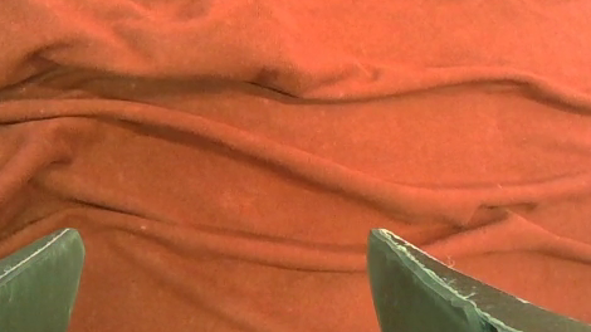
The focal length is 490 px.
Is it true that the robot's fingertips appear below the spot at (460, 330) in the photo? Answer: no
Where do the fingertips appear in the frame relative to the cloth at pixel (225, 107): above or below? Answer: below
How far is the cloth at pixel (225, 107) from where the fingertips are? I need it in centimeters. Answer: 12.1 cm
